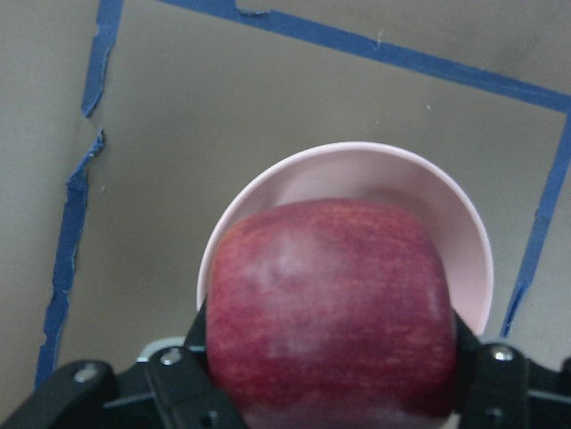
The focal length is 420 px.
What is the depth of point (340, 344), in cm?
10.3
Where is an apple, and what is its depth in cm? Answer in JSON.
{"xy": [330, 313], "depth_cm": 10.5}
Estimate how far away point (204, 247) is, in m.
0.212
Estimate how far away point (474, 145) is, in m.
0.223
